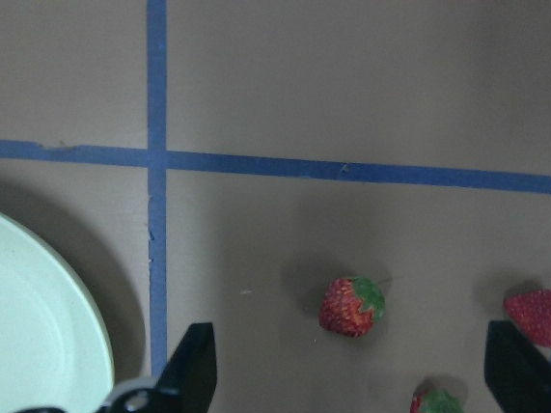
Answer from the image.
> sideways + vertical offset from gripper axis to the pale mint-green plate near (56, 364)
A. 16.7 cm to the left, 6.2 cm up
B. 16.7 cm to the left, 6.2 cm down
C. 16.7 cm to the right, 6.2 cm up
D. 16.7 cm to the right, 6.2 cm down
B. 16.7 cm to the left, 6.2 cm down
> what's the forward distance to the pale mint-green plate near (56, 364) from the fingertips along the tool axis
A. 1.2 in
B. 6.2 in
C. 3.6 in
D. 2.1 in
C. 3.6 in
